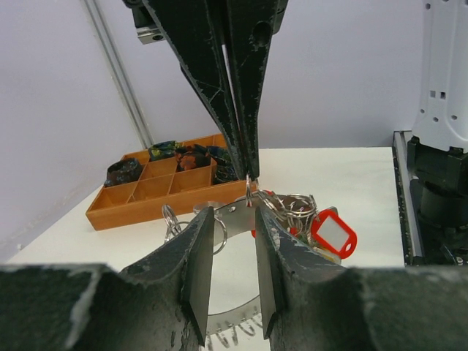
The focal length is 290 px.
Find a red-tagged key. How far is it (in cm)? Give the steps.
Pixel: (332, 233)
Opposite edges: (323, 247), (344, 223)
Apparent span = √((344 − 323)² + (247 − 223)²) = 32 px
True span ≈ 2.2 cm
Distance = focal length × true span / apparent span = 290 × 2.2 / 32 = 19.9 cm
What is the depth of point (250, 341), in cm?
33.2
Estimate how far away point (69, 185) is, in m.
0.709
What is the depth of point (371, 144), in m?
0.707
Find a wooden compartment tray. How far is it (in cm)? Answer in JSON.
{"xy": [132, 202], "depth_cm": 56.0}
